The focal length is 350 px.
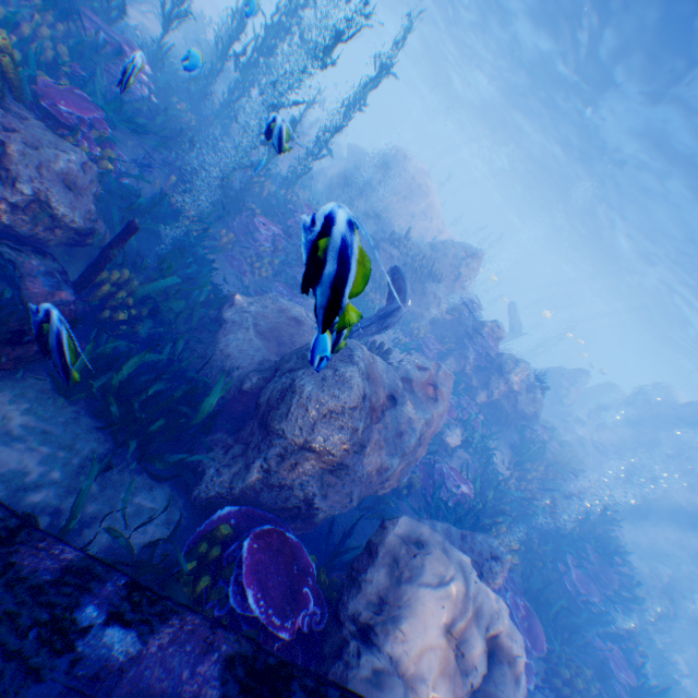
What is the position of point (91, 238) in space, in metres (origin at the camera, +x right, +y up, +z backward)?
(-4.02, 1.72, -5.43)

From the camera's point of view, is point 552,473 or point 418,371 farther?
point 552,473

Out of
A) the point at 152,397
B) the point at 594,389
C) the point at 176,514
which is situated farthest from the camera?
the point at 594,389

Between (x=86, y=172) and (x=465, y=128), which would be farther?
(x=465, y=128)

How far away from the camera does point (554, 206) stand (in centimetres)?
3347

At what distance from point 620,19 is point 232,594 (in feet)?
63.5

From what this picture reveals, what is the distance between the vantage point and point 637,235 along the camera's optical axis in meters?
22.9

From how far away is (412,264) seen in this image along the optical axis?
14.4 m

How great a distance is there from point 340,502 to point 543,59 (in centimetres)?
2313

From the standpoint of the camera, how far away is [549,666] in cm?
795

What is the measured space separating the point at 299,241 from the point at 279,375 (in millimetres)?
6938

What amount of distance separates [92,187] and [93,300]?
1.72 meters

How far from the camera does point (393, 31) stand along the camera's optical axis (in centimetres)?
3691

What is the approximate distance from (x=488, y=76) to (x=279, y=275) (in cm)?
2513

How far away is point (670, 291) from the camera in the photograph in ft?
82.0

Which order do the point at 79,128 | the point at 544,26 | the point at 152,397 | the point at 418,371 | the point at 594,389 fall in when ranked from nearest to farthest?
1. the point at 152,397
2. the point at 79,128
3. the point at 418,371
4. the point at 544,26
5. the point at 594,389

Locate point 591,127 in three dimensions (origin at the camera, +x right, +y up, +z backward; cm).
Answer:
(1273, 1165, -1831)

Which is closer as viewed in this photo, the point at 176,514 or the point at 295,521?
the point at 176,514

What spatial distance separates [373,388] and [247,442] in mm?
2282

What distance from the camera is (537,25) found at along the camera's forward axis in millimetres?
16094

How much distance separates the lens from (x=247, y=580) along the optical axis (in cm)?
338

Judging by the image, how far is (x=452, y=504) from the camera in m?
8.45

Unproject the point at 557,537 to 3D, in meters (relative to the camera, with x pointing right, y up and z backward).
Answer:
(6.67, -6.01, -11.14)
